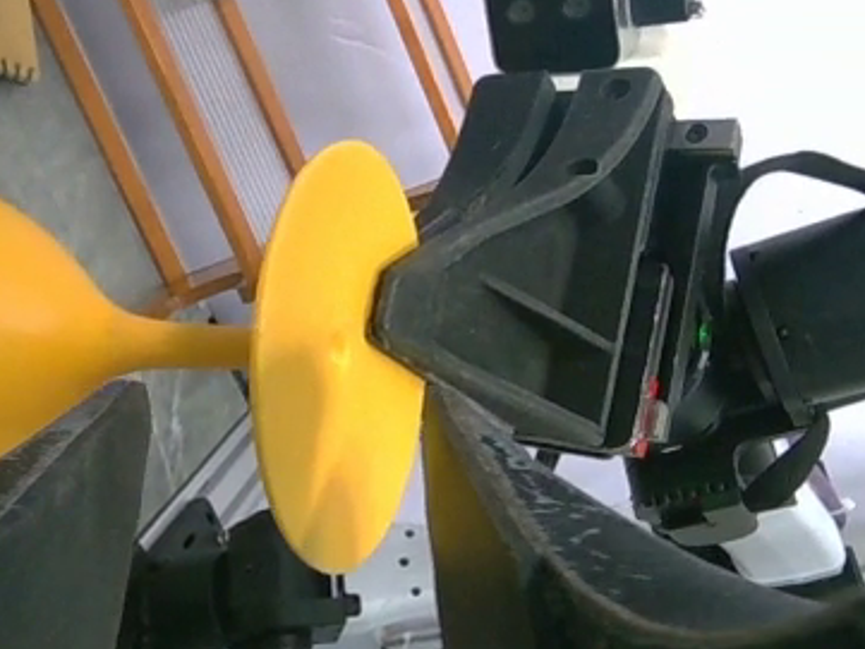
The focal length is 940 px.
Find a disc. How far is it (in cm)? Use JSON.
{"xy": [336, 405], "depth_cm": 16.2}
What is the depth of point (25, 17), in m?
0.68
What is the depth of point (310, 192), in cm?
14.7
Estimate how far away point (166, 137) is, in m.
0.78
